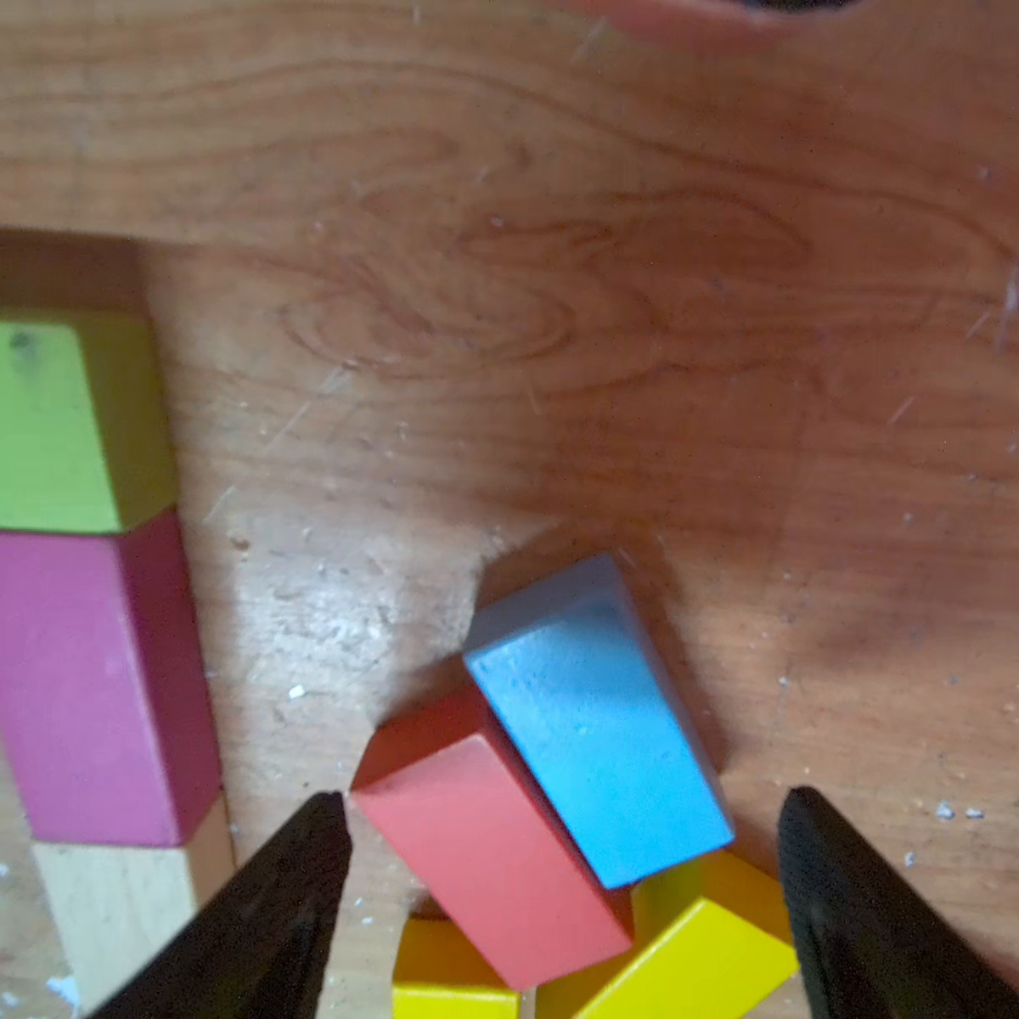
Question: How long would the red block at (444, 790) be if I held it up to a ruler?
Answer: Approx. 6.5 centimeters.

Question: What is the longest measurement of the blue block at (563, 663)?
Answer: Approx. 6.0 centimeters.

Question: Width of the blue block at (563, 663) greater than 4 centimeters?
Answer: No.

Question: Which is further into the scene, the blue block at (563, 663) or the yellow block at (711, 960)?
Answer: The yellow block.

